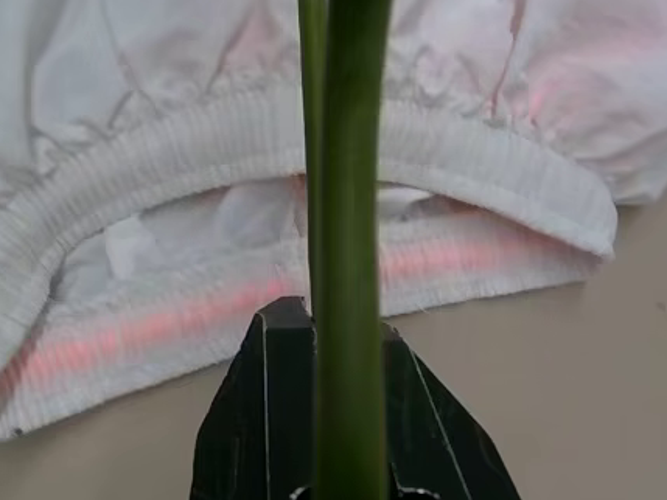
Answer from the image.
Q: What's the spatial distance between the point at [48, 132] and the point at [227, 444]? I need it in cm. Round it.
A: About 14 cm
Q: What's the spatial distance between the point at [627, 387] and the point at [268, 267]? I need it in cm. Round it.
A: About 14 cm
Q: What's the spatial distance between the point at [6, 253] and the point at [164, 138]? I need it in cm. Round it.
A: About 6 cm
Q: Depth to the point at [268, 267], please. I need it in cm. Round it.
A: About 20 cm
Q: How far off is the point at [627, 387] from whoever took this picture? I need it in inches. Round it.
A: About 9 in
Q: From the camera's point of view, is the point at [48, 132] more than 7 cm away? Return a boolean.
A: True
